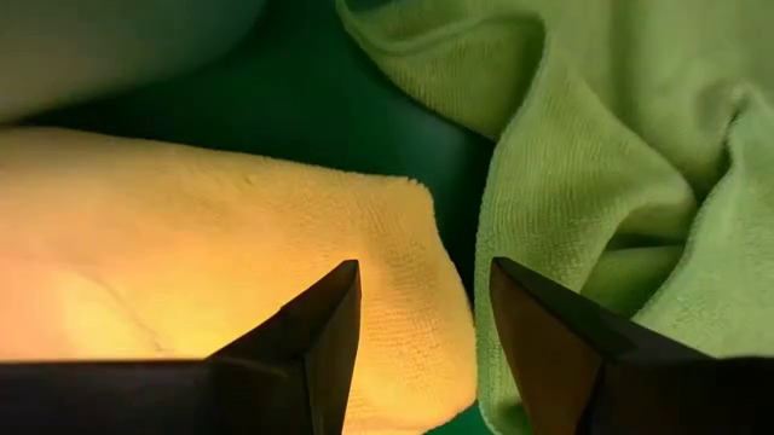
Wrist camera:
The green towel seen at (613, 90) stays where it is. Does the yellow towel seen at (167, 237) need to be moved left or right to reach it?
right

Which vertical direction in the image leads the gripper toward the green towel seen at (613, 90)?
up

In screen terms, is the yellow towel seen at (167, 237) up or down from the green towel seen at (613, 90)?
down

